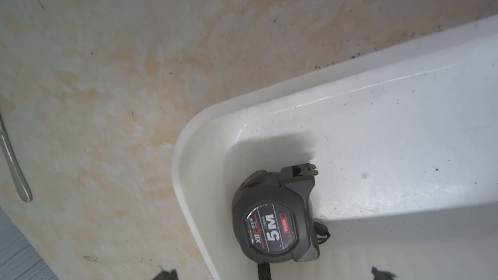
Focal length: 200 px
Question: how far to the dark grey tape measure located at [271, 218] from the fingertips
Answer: roughly 2.2 inches

